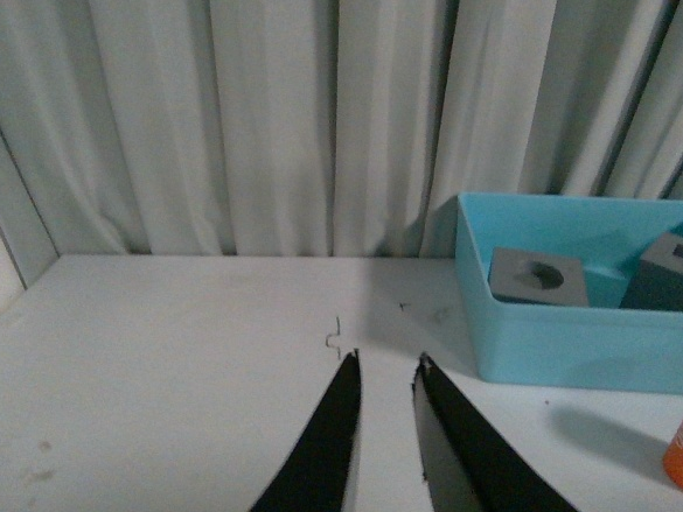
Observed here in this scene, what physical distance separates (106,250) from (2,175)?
0.153 metres

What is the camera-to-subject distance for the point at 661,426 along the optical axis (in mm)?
416

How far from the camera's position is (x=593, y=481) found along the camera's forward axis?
372 mm

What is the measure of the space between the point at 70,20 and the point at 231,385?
0.414 m

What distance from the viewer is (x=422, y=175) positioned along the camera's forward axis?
0.576 metres

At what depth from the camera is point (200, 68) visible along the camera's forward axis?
51.0cm

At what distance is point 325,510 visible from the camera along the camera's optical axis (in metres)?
0.060

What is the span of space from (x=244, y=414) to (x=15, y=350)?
0.273 meters

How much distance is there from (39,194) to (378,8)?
466 millimetres

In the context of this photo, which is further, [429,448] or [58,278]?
[58,278]

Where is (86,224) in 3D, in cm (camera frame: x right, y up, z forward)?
(-33.7, 4.2, 60.9)

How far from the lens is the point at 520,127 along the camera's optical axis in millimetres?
544

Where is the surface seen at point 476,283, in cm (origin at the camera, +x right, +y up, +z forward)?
(13.6, -2.8, 46.9)

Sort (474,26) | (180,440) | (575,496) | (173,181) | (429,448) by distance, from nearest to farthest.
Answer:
1. (429,448)
2. (575,496)
3. (180,440)
4. (474,26)
5. (173,181)

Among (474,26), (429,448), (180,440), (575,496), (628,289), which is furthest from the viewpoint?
(628,289)

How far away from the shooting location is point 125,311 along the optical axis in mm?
547

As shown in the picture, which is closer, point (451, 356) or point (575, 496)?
point (575, 496)

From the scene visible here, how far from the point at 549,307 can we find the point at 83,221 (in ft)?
1.847

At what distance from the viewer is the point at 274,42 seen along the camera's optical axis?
487 millimetres

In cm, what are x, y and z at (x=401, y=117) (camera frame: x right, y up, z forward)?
(6.8, 15.8, 53.3)

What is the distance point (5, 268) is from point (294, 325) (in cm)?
35.4

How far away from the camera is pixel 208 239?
63.2 cm
